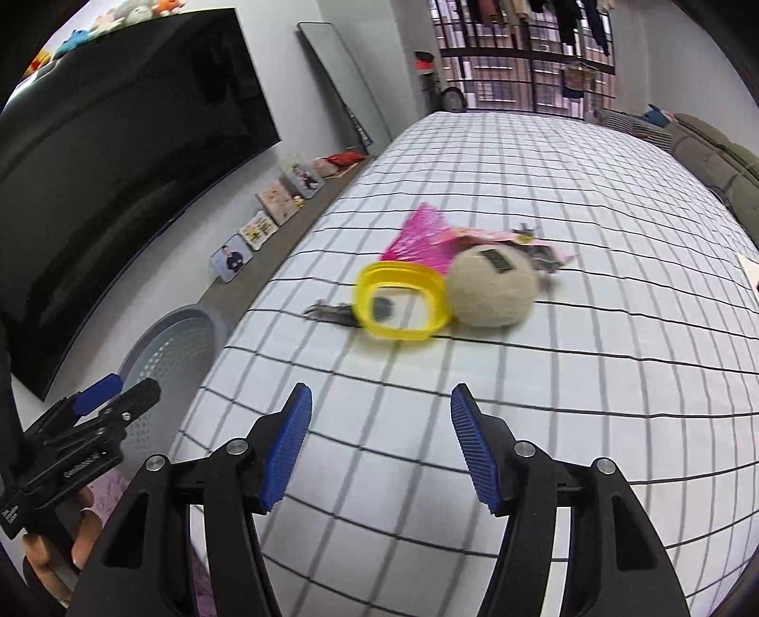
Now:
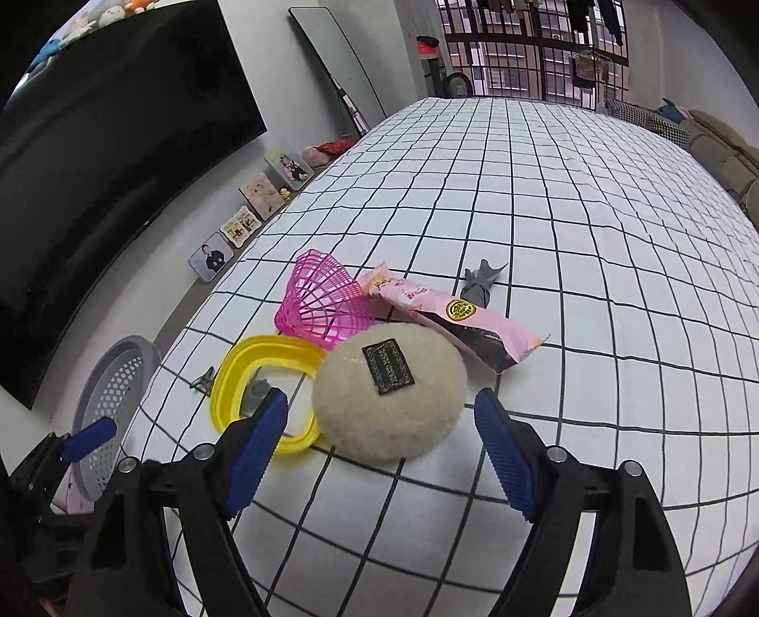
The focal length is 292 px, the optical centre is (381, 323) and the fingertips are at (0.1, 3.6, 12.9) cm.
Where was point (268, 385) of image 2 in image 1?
[390, 300]
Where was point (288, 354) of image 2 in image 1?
[402, 277]
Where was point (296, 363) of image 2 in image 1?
[409, 284]
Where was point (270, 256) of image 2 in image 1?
[349, 225]
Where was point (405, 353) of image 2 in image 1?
[504, 254]
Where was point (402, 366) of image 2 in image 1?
[504, 260]
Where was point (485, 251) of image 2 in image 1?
[522, 221]
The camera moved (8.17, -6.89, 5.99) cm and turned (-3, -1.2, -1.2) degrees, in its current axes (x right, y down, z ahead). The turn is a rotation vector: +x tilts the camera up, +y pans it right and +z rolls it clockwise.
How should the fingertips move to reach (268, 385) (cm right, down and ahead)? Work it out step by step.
Same point in image 1: (390, 300)
Lens distortion: small
With the camera's turn undone = (390, 300) rotated by (3, 1.2, 1.2) degrees = (397, 285)
Parallax in x = 397 - 268 = 129 px
Pixels from centre = 397 - 381 = 16 px
Depth = (focal length × move right - pixels from centre × move ahead) / parallax = (292 × 8.17 - 16 × 5.99) / 129 = (2385.64 - 95.84) / 129 = 2289.8 / 129 = 17.8 cm
Right of the camera ≈ -7.4 cm
Down from the camera ≈ 4.0 cm
Offset = (right, down, depth) - fingertips = (-7.4, 4.0, 17.8) - (0.1, 3.6, 12.9) = (-7.5, 0.4, 4.9) cm
If I closed now, would that point be between the fingertips? no
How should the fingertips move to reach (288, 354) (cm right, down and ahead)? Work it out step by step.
Same point in image 1: (402, 277)
Lens distortion: small
With the camera's turn undone = (402, 277) rotated by (3, 1.2, 1.2) degrees = (410, 262)
Parallax in x = 410 - 288 = 122 px
Pixels from centre = 410 - 381 = 29 px
Depth = (focal length × move right - pixels from centre × move ahead) / parallax = (292 × 8.17 - 29 × 5.99) / 122 = (2385.64 - 173.71) / 122 = 2211.93 / 122 = 18.1 cm
Right of the camera ≈ -6.1 cm
Down from the camera ≈ 2.0 cm
Offset = (right, down, depth) - fingertips = (-6.1, 2.0, 18.1) - (0.1, 3.6, 12.9) = (-6.2, -1.6, 5.2) cm
If I closed now, would that point be between the fingertips? no
